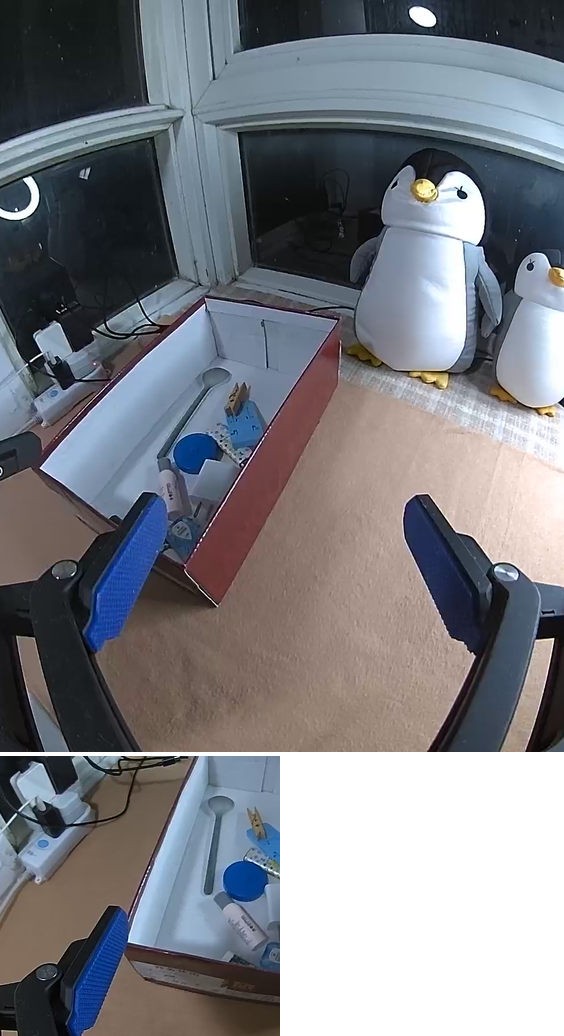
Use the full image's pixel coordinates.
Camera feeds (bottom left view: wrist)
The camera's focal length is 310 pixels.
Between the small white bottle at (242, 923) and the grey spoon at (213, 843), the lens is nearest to the small white bottle.
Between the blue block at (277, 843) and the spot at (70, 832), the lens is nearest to the blue block at (277, 843).
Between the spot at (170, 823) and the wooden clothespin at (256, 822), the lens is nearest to the spot at (170, 823).
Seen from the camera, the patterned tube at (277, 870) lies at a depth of 32.7 centimetres.
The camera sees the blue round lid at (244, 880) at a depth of 32.8 centimetres.
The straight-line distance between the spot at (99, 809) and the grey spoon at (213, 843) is 18.5 centimetres.
